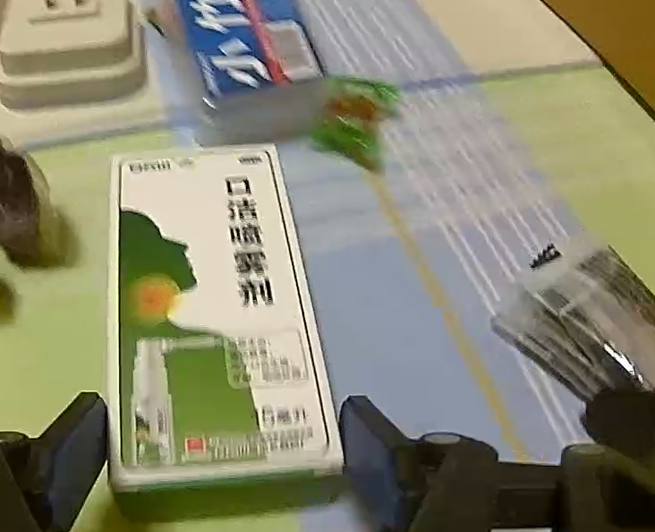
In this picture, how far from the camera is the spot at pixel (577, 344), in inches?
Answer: about 7.8 inches
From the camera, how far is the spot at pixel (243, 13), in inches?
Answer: about 9.8 inches
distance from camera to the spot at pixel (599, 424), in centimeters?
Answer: about 18.7 centimeters
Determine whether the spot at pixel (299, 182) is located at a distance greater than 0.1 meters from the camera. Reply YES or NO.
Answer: YES
